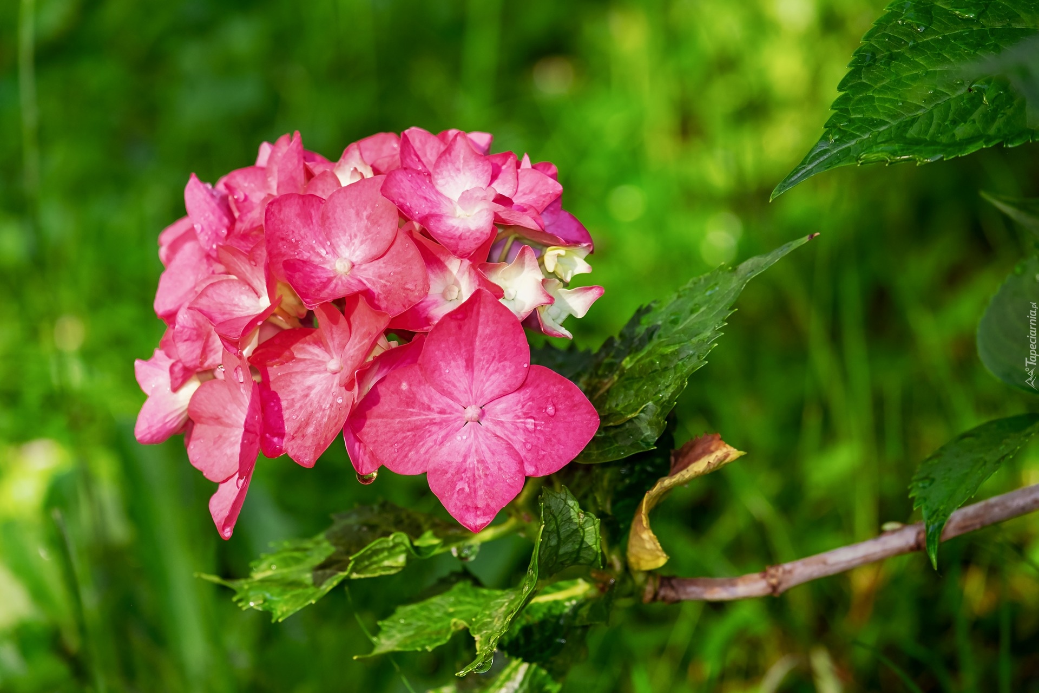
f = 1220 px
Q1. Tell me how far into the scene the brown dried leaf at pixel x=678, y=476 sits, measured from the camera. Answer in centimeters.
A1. Roughly 26.7 cm.

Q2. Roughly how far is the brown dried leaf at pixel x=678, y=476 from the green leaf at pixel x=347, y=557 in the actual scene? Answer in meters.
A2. Somewhere around 0.084 m.

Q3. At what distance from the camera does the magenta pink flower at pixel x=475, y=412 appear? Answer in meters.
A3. Approximately 0.257 m.

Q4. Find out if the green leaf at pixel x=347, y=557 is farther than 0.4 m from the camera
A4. no

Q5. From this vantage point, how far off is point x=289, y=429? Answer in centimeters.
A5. It's roughly 26.0 cm from the lens.

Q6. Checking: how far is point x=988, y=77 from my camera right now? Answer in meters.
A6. Somewhere near 0.249 m.

